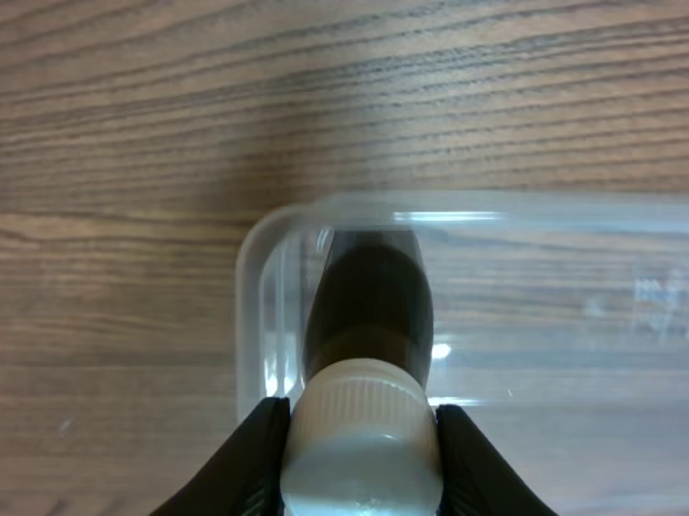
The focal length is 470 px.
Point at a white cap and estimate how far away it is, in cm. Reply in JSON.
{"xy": [361, 459], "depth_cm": 7.5}
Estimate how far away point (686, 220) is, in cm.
22.9
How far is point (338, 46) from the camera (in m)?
0.200
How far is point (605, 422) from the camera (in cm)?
26.0
